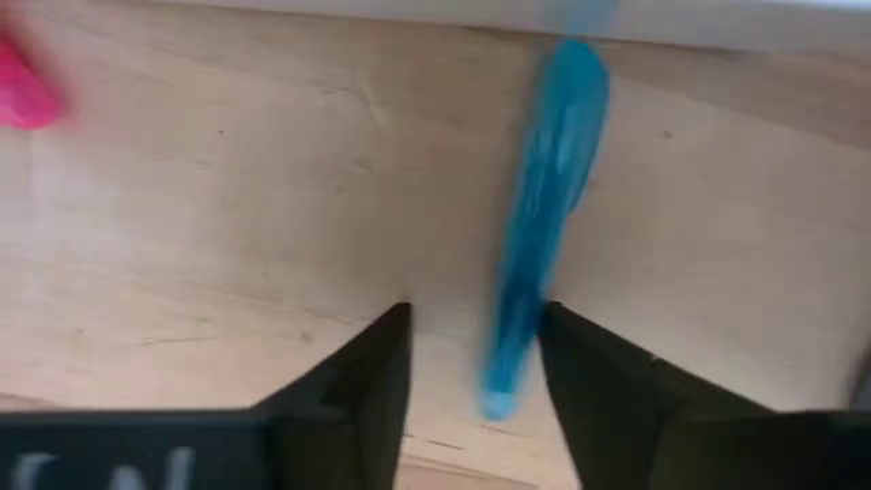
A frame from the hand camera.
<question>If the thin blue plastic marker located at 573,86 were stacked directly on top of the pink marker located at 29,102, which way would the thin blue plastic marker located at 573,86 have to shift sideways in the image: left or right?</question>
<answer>left</answer>
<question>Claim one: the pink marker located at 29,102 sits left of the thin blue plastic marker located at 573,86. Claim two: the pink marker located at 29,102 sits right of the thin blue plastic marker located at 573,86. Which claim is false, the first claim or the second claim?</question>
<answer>the second claim</answer>
